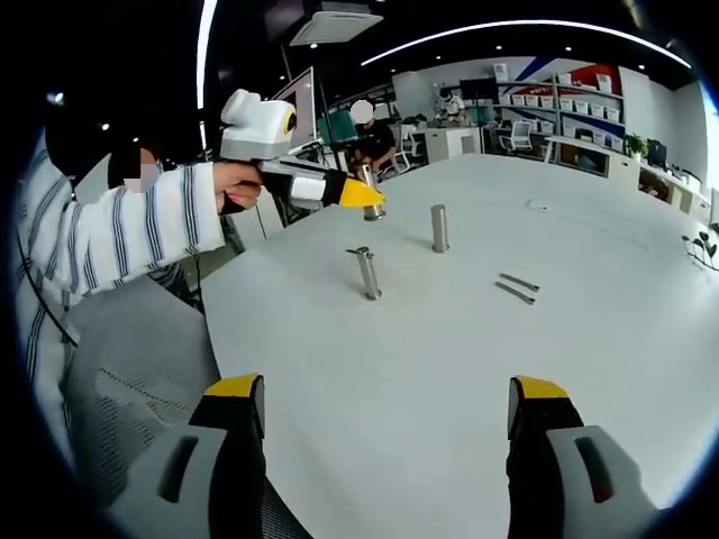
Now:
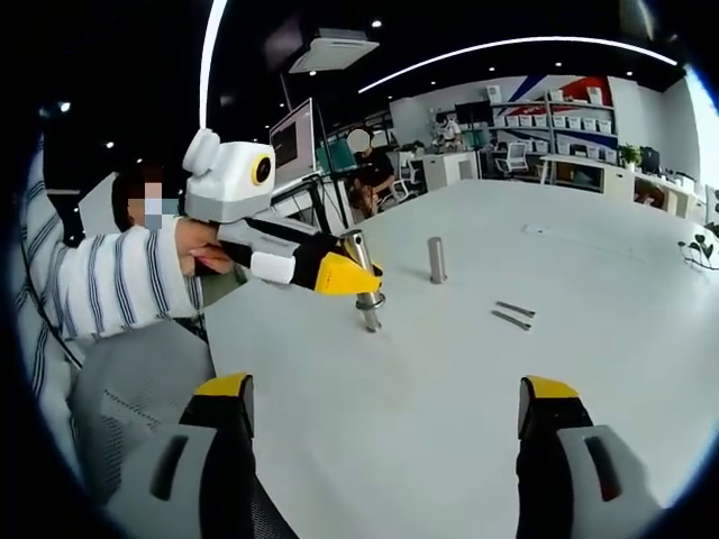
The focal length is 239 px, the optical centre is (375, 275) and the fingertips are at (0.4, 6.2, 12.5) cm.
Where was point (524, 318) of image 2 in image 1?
[528, 292]
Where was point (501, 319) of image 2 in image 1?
[504, 291]
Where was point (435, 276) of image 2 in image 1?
[437, 245]
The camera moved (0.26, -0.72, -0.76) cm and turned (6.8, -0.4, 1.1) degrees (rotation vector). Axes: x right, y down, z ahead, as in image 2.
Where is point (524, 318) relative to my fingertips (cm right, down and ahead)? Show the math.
Match in image 1: (528, 292)
Lens distortion: too large to triangulate
Estimated depth ≈ 23.2 cm
Right of the camera ≈ 17.1 cm
Down from the camera ≈ 4.9 cm
Offset = (right, down, depth) - fingertips = (17.1, 4.9, 23.2) - (0.4, 6.2, 12.5) = (16.7, -1.3, 10.7) cm
Between the fingers? no
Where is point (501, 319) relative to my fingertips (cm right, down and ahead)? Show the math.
Match in image 1: (504, 291)
Lens distortion: too large to triangulate
Estimated depth ≈ 24.1 cm
Right of the camera ≈ 14.4 cm
Down from the camera ≈ 5.0 cm
Offset = (right, down, depth) - fingertips = (14.4, 5.0, 24.1) - (0.4, 6.2, 12.5) = (14.0, -1.2, 11.6) cm
Between the fingers? no
